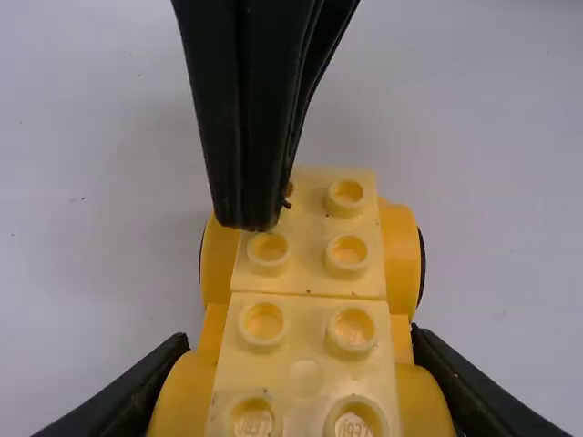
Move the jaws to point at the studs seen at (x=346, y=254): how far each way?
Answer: 1.0 cm right / 3.2 cm up
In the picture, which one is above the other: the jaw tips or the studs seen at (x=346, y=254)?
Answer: the studs seen at (x=346, y=254)
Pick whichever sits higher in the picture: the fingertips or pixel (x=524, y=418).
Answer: the fingertips
